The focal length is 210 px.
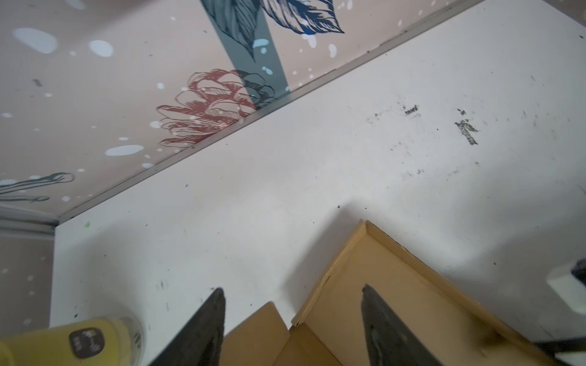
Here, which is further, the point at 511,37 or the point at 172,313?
the point at 511,37

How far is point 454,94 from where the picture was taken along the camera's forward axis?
1.232ft

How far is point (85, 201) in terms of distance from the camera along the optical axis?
19.35 inches

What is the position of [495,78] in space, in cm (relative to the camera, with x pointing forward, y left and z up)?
(37.0, -36.6, 16.7)

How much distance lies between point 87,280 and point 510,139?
78.9 cm

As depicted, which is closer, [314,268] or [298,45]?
[314,268]

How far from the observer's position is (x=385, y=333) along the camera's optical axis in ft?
0.233

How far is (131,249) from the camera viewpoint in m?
0.401

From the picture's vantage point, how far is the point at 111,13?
0.267 metres

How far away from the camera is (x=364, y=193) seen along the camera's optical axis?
13.71 inches

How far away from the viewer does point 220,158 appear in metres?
0.431

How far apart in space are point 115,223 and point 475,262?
0.640 meters

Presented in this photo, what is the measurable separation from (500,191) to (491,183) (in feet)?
0.052

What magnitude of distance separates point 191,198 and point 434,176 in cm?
44.3

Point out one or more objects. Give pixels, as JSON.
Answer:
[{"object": "box", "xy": [380, 285]}]

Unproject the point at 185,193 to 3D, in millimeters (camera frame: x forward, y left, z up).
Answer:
(420, 217, -29)

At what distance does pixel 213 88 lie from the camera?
40.4 centimetres

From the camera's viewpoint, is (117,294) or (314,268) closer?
(314,268)
